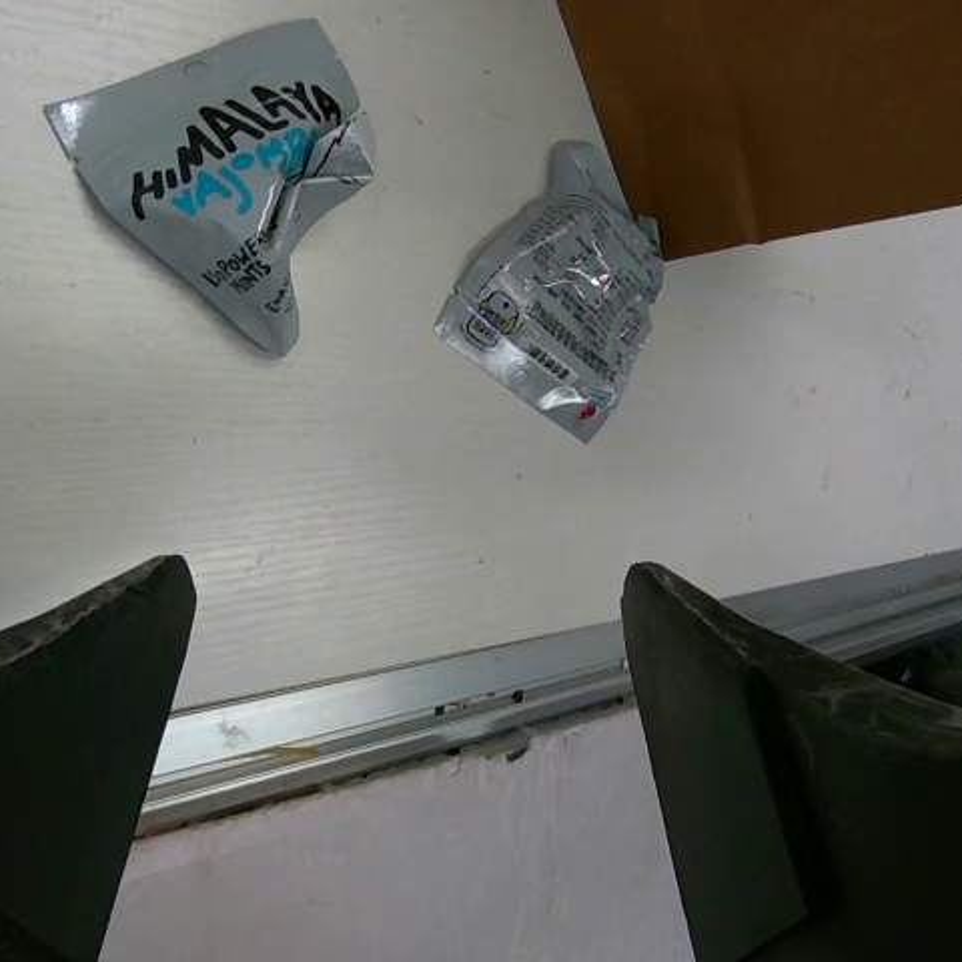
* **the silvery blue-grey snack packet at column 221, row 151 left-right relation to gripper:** Left
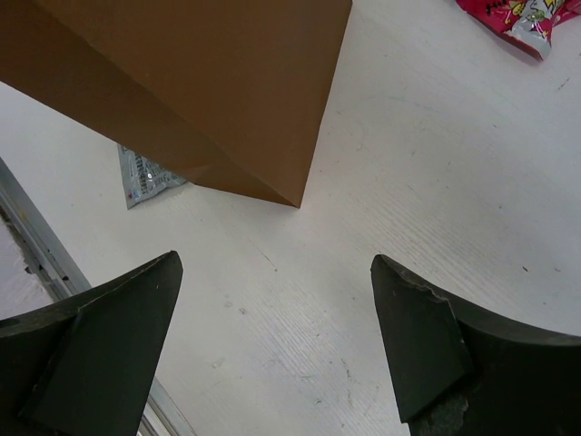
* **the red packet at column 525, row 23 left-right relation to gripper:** Right
